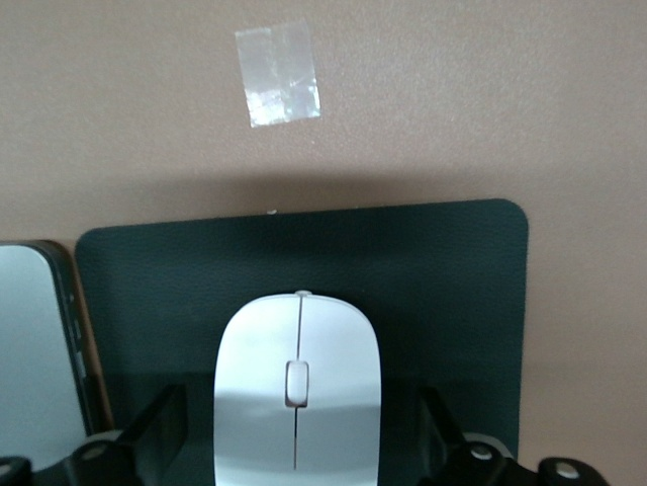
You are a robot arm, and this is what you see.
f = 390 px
Pixel x=500, y=222 has a depth from the camera of 13.8 cm.
Pixel x=72, y=301 has a depth from the camera of 14.4 cm.
The depth at pixel x=621, y=89 is 12.9 cm.
